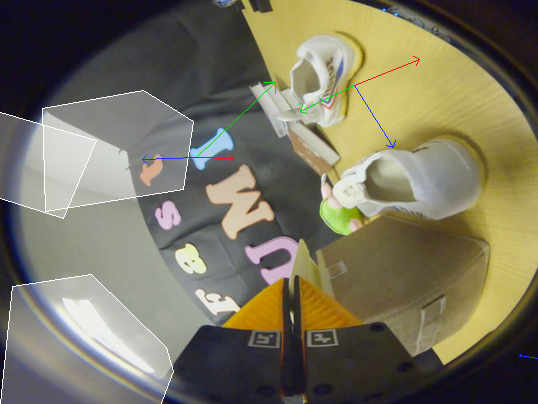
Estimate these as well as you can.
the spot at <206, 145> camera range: 43.4 inches.
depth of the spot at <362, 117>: 9.2 inches.
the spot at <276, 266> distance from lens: 40.7 inches.
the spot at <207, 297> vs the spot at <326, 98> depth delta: 37.8 inches.
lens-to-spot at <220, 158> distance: 42.8 inches.
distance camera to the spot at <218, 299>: 44.8 inches.
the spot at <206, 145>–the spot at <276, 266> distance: 38.3 inches.
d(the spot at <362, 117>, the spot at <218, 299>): 56.3 inches.
